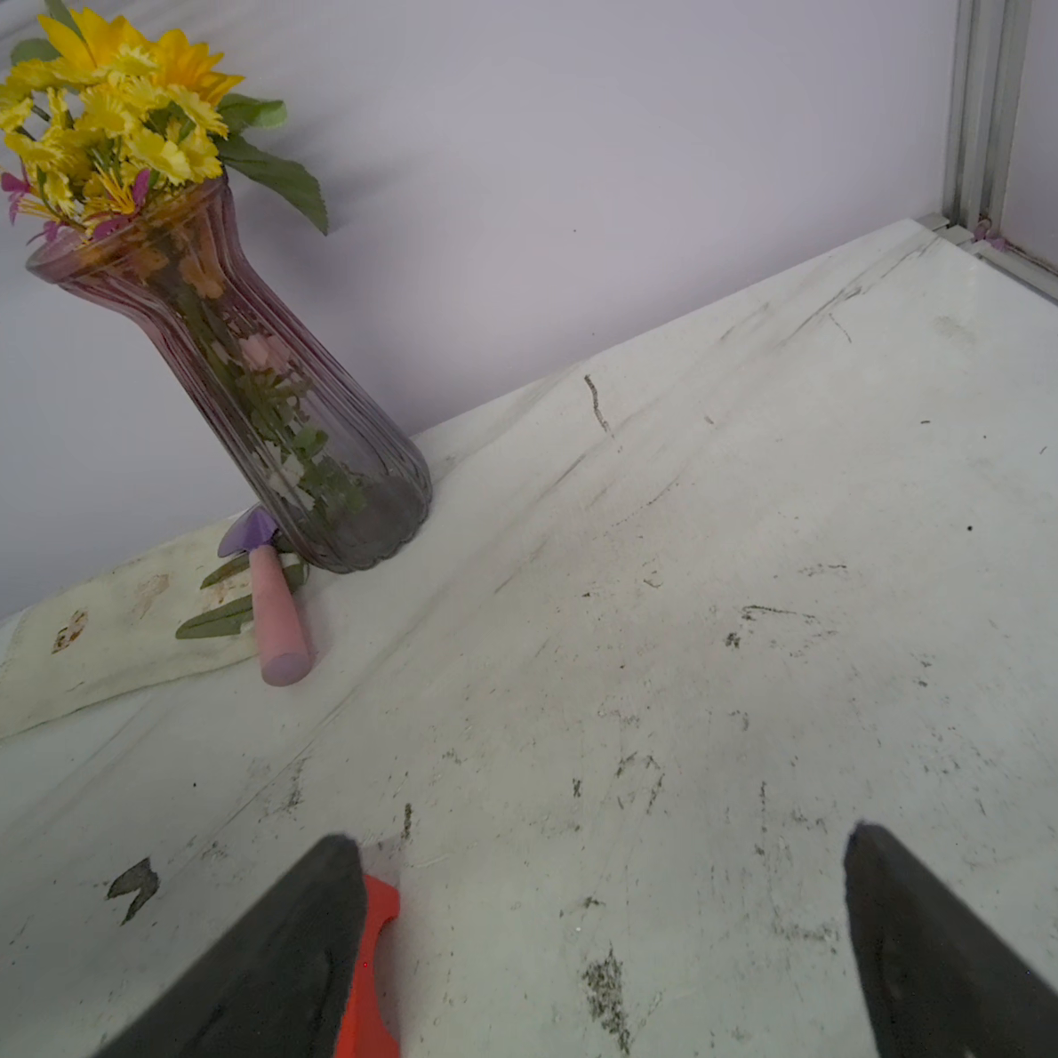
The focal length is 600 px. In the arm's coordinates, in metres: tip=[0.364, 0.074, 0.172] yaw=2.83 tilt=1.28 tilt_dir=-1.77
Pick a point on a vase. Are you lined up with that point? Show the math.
Vase: pixel (268, 407)
Spot straight below the gripper: (754, 1015)
Gap right in the picture ≈ -0.198 m
Gap up in the picture ≈ 0.247 m
Picture right, in the arm's axes = (cos(yaw), sin(yaw)) = (cos(2.83), sin(2.83)) = (-0.952, 0.307)
Picture up, in the arm's axes = (-sin(yaw), cos(yaw)) = (-0.307, -0.952)
Move = gap right × picture right + gap up × picture up = -0.198 × (-0.952, 0.307) + 0.247 × (-0.307, -0.952) = (0.113, -0.296) m
New position = tip + move = (0.364, 0.074) + (0.113, -0.296) = (0.477, -0.222) m
Length of the move = √(0.113² + (-0.296)²) = 0.317 m
Lined up (within 0.02 m)? 0.317 ≥ 0.02, so no
